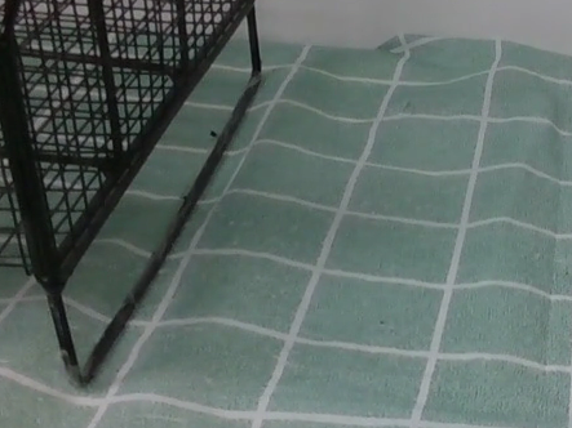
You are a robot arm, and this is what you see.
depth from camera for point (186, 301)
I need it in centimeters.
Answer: roughly 41.9 centimeters
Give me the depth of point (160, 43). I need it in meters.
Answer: roughly 0.508 meters
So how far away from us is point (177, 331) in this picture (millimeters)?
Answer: roughly 403 millimeters
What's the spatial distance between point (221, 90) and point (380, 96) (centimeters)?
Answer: roughly 7.3 centimeters
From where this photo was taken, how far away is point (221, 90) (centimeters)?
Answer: roughly 55.4 centimeters
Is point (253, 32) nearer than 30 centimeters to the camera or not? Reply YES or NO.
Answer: NO
